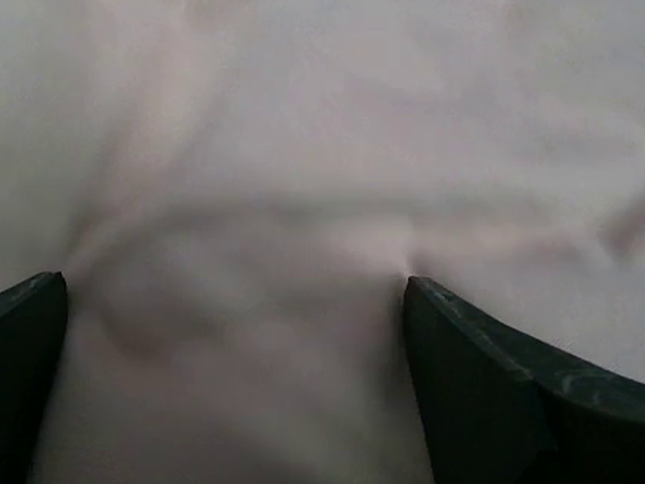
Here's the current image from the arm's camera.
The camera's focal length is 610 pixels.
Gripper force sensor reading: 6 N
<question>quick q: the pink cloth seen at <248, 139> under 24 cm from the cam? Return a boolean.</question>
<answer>true</answer>
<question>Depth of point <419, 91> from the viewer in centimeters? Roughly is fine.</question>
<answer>Seen from the camera, point <419, 91> lies at a depth of 15 cm.</answer>
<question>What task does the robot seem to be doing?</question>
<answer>It seems to be handling or getting ready to grip a piece of pale cloth.</answer>
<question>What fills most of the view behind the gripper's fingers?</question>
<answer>A pale, wrinkled surface that looks like soft fabric fills most of the view.</answer>
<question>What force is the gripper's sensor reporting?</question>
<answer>The gripper's force sensor is reporting 6 N.</answer>
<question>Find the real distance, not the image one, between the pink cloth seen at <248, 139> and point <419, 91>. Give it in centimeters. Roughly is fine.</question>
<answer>The Euclidean distance from the pink cloth seen at <248, 139> to point <419, 91> measures 5 cm.</answer>
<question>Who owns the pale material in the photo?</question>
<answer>Can't tell from the photo.</answer>
